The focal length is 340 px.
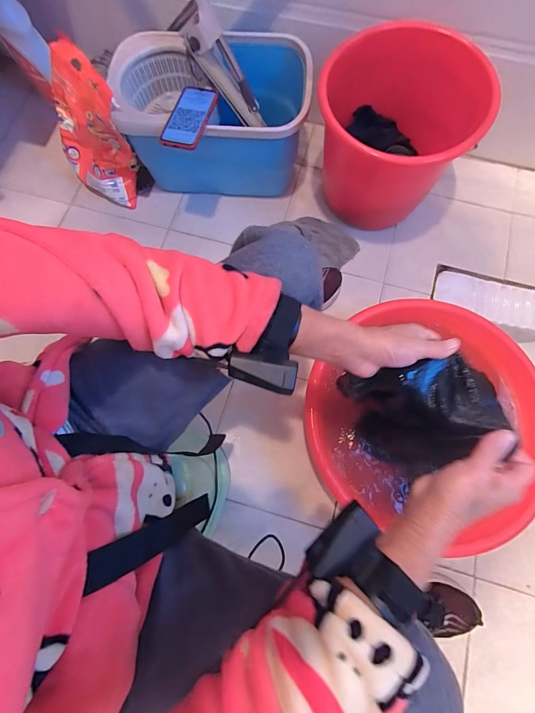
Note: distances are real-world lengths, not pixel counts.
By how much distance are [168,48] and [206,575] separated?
1096mm

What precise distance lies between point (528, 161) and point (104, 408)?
1276 mm

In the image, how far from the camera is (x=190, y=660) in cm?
36.4

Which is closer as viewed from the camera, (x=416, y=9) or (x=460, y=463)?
(x=460, y=463)

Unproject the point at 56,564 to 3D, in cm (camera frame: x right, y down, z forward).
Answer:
(-14.8, 14.5, 25.9)

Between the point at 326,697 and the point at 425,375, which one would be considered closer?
the point at 326,697

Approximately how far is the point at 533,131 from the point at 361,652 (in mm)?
1215

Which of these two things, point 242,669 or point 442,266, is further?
point 442,266

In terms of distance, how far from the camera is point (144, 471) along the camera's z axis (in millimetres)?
406

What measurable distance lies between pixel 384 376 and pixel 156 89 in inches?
39.11

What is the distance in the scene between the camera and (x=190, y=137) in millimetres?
689

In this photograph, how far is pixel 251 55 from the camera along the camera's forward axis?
82.6cm

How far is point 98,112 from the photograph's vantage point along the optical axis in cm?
74.0

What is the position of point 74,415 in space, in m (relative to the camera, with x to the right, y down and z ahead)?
(-0.231, 0.067, 0.426)

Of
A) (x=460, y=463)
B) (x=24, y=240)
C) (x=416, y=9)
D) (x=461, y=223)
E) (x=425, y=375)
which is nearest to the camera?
(x=24, y=240)

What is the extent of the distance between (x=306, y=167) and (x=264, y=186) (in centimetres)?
19.1

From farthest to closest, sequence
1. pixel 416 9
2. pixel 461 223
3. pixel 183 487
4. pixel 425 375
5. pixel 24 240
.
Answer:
pixel 461 223
pixel 416 9
pixel 183 487
pixel 425 375
pixel 24 240

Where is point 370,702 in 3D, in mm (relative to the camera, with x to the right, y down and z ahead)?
(74, 242, 259)

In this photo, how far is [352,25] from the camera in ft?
2.480

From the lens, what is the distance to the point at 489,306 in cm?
90.4

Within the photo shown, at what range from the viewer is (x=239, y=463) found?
32.13 inches

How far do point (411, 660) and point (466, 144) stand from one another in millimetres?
768

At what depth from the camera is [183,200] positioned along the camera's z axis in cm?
100.6
